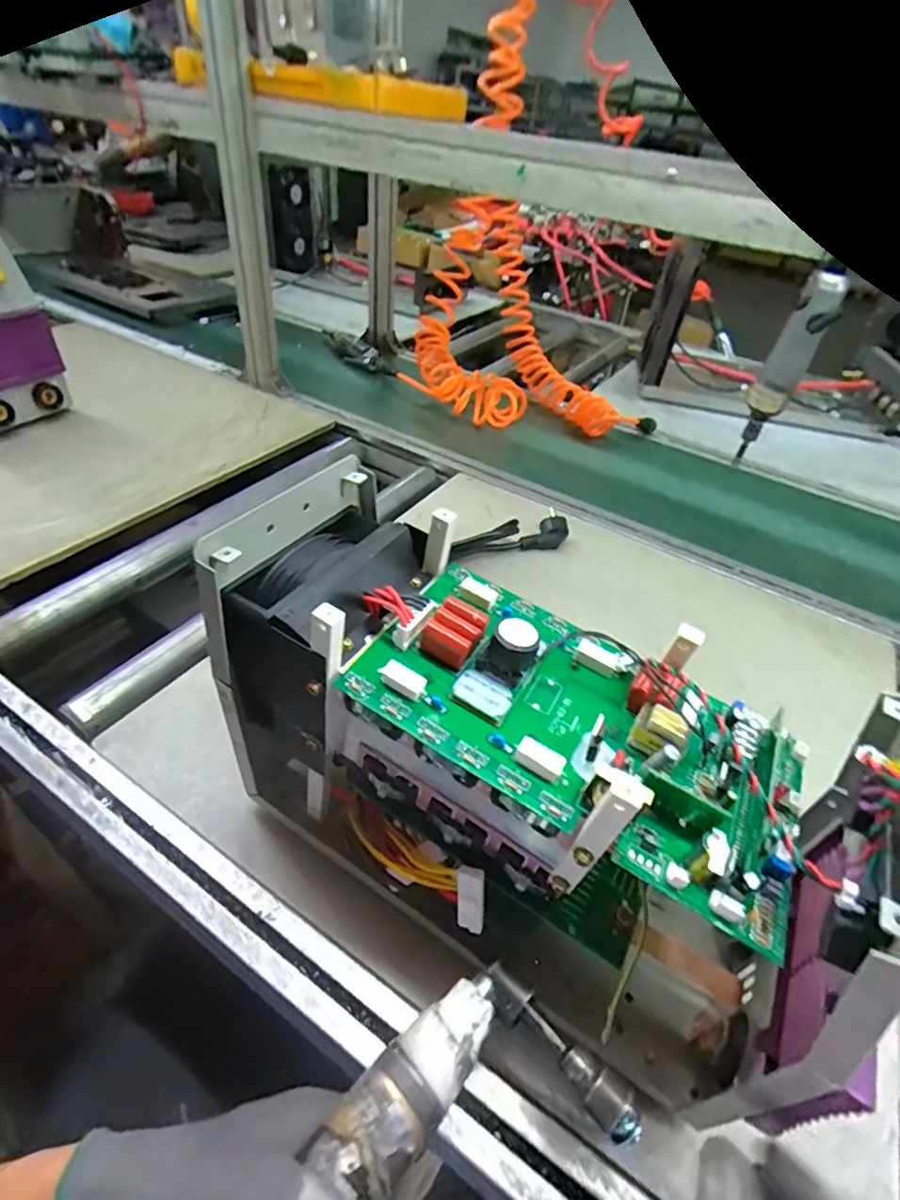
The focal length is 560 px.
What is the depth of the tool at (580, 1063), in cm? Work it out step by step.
Edge pixels: (523, 1004), (639, 1139)
True span across the view ≈ 9.3 cm
Apparent span = √((639 - 523)² + (1139 - 1004)²) = 178 px
Depth = focal length · true span / apparent span = 560 · 9.3 / 178 = 29.3 cm
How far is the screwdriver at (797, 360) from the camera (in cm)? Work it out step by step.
Edge pixels: (840, 266), (734, 464)
True span across the view ≈ 24.4 cm
Apparent span = √((840 - 734)² + (464 - 266)²) = 225 px
Depth = focal length · true span / apparent span = 560 · 24.4 / 225 = 60.7 cm
